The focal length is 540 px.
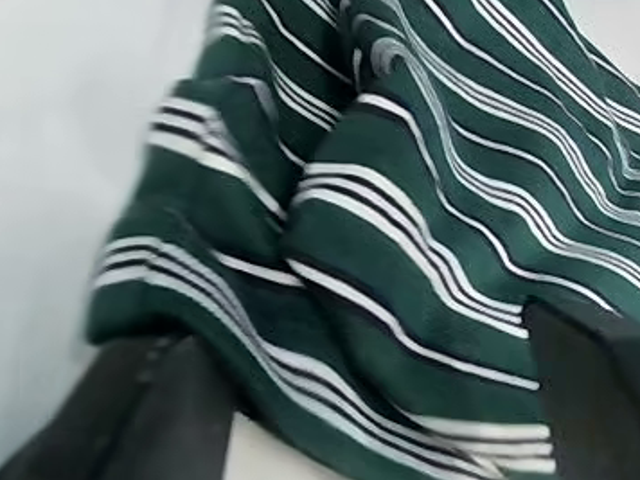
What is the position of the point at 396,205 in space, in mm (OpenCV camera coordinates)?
(17, -8, 123)

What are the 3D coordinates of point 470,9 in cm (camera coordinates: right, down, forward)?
(5.8, -8.8, 21.7)

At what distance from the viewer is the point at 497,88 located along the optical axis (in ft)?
0.686

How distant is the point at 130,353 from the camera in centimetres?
7.5

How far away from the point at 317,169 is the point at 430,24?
0.330ft

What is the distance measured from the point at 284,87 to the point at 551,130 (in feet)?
0.408

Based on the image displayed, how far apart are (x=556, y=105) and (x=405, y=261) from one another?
149 millimetres

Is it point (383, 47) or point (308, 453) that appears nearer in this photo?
point (308, 453)

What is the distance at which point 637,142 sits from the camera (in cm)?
27.3

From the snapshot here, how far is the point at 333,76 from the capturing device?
0.529 feet

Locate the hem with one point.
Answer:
(383, 382)

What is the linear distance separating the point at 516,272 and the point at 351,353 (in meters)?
0.078

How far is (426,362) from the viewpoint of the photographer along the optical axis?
11.8 centimetres

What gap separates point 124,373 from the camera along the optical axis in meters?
0.071

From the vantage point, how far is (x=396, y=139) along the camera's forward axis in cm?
13.5

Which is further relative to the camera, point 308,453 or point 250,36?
point 250,36

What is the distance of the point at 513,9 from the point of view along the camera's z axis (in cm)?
22.9
